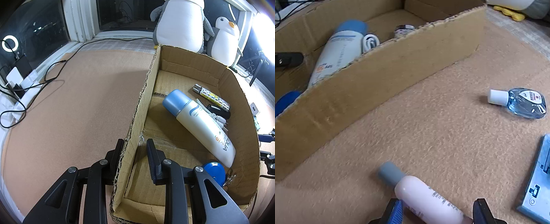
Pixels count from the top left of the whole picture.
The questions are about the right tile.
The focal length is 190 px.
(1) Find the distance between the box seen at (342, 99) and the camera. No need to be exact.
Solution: 134 mm.
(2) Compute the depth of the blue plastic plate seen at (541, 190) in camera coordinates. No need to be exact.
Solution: 111 mm.
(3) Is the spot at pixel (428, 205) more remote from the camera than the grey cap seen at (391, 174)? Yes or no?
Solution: No.
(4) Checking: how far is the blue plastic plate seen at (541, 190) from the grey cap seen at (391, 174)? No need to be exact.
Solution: 114 mm.
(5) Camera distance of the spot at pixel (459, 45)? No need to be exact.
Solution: 174 mm.
